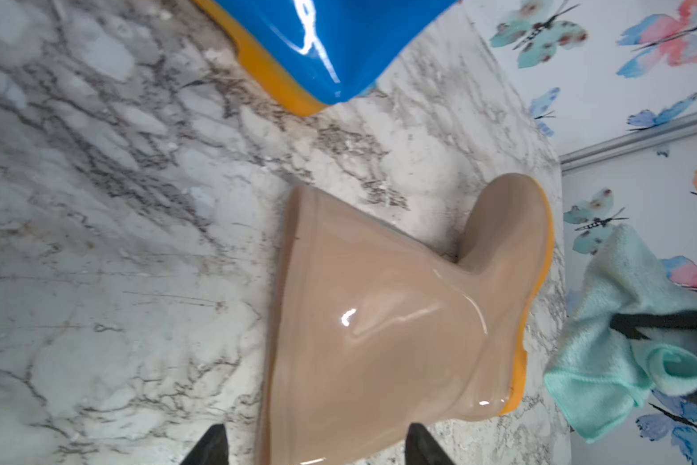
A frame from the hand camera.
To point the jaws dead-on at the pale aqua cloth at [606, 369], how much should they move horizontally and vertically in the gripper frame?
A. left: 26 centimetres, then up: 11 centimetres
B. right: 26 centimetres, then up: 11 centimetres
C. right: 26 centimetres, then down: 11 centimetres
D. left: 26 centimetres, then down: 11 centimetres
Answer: C.
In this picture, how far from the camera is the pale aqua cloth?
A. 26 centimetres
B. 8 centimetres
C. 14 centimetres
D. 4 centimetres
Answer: A.
